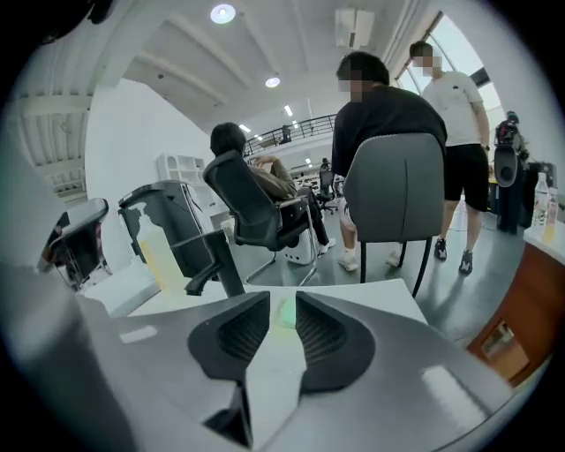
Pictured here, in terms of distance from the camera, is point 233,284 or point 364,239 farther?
point 364,239

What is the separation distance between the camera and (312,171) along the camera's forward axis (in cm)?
584.7

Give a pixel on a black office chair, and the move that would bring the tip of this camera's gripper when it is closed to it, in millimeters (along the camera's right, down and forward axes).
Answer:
[251, 207], offset (-184, -160, 676)

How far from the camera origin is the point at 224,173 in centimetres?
64.5

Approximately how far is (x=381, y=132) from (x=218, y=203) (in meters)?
2.688

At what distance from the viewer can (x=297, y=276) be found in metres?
1.058

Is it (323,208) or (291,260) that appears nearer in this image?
(291,260)

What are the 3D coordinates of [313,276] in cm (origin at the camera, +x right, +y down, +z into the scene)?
(25.2, 41.6, 101.8)

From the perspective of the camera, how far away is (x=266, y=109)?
15.184 ft

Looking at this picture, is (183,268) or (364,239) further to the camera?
(183,268)

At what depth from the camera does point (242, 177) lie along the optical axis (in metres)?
0.628

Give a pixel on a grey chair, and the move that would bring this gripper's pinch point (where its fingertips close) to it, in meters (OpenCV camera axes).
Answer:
(402, 191), offset (0.388, -0.163, 0.224)

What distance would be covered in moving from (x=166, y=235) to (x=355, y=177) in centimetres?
121.6

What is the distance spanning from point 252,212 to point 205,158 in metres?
2.794

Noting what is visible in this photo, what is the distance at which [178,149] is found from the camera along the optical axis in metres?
1.949

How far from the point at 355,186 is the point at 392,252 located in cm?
73.6

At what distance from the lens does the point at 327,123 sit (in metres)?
4.514

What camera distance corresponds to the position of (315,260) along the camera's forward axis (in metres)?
1.123

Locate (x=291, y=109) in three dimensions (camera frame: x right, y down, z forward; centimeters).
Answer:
(39.2, -505.3, 463.0)
